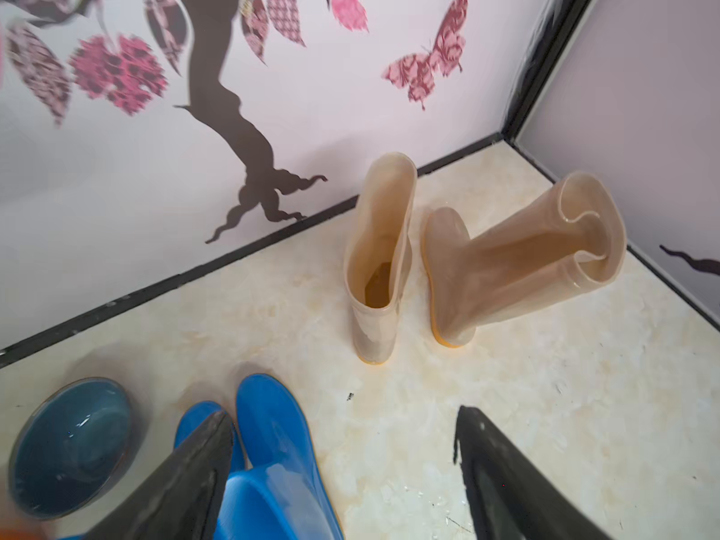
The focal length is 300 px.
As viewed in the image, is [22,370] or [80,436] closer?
[80,436]

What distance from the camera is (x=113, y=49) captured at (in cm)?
28.7

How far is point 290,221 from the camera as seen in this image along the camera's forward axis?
1.999 feet

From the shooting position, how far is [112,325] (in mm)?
481

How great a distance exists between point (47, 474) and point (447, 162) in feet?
2.760

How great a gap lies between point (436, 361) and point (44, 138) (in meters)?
0.573

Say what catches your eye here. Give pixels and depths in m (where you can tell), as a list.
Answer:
- beige rain boot (381,261)
- grey-blue bowl (72,449): 0.385 m

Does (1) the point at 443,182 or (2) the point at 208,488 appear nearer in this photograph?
(2) the point at 208,488

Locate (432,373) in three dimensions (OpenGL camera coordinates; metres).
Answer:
(0.110, -0.148, -0.482)

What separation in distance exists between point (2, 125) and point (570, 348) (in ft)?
2.575

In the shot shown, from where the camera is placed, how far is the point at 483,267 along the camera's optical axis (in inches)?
17.25

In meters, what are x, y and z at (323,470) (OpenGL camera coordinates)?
(-0.051, -0.253, -0.415)

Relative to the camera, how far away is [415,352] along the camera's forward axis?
494 mm

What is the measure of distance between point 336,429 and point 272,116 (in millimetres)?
441

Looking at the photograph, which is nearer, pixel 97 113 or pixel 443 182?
pixel 97 113

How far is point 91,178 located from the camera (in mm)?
362

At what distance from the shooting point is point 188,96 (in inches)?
14.09

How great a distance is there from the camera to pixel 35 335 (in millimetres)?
475
